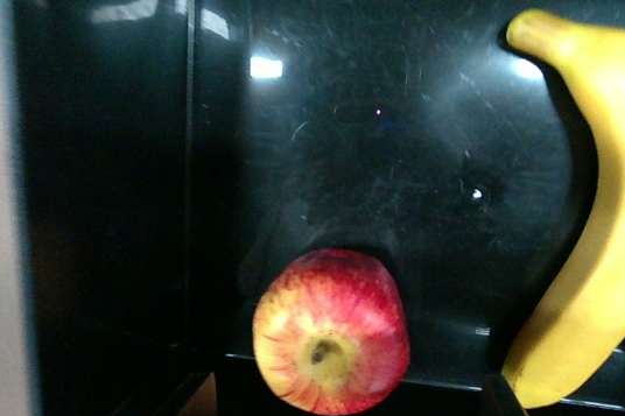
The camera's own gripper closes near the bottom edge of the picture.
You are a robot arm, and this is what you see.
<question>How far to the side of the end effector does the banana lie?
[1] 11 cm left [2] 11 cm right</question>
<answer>2</answer>
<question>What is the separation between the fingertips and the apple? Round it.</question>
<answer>3 cm</answer>
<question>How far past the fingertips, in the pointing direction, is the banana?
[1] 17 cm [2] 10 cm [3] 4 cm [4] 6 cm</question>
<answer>3</answer>
